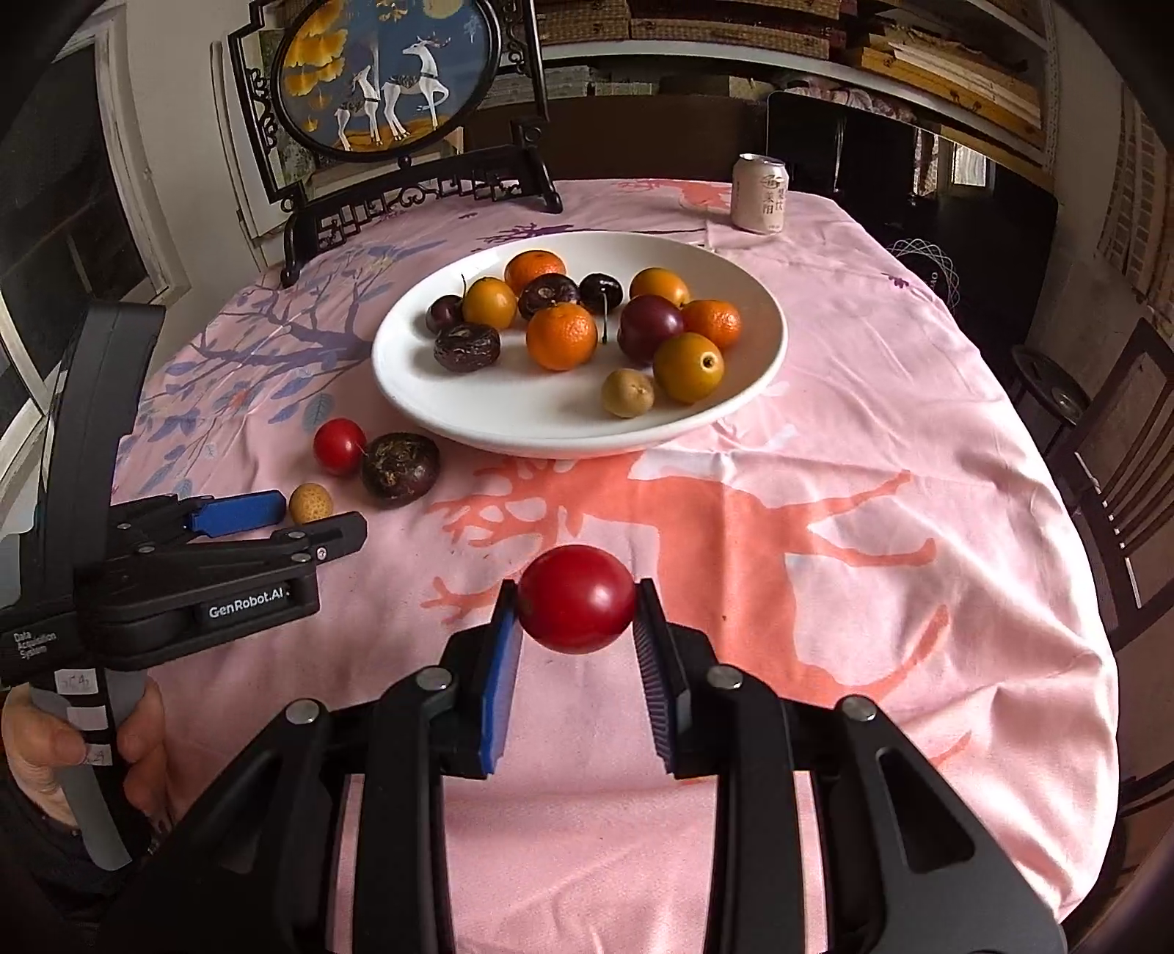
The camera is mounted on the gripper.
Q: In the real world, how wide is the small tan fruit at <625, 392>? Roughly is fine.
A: About 3 centimetres
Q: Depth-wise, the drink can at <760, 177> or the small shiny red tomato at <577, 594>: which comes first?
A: The small shiny red tomato
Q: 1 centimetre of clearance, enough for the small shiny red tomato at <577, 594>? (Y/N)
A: N
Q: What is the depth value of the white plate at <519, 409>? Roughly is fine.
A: About 24 centimetres
